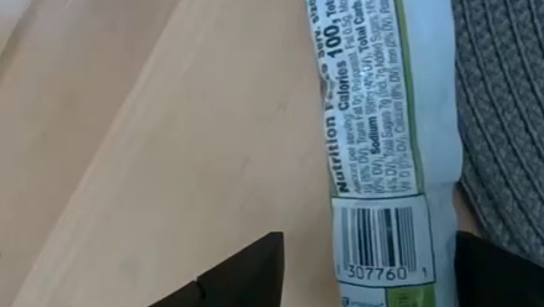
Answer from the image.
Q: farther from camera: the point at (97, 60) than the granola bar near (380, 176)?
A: yes
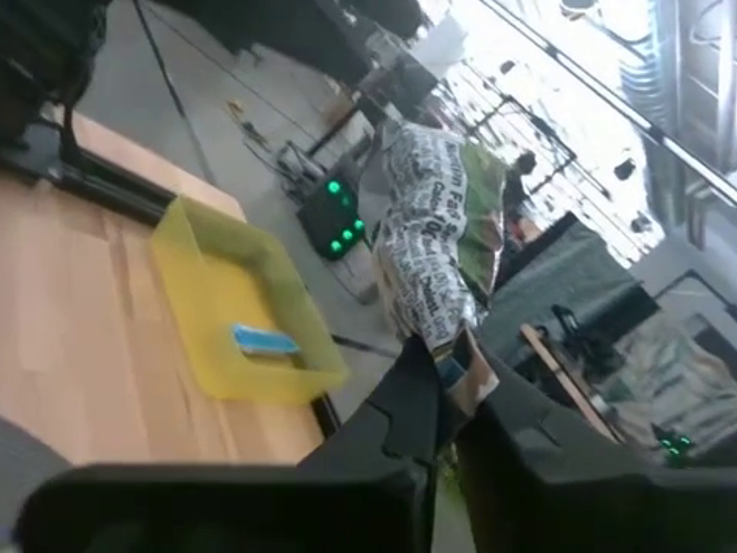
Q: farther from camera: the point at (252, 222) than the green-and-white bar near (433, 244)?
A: yes
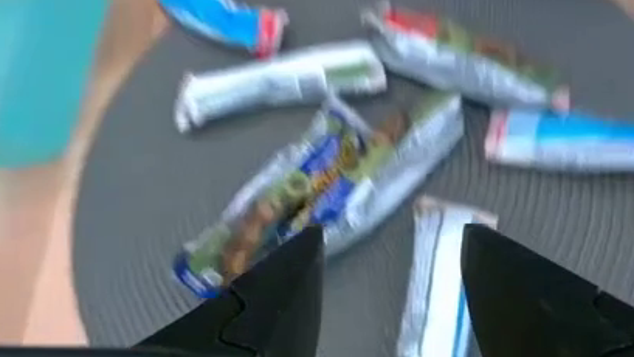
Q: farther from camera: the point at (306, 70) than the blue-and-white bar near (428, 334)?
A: yes
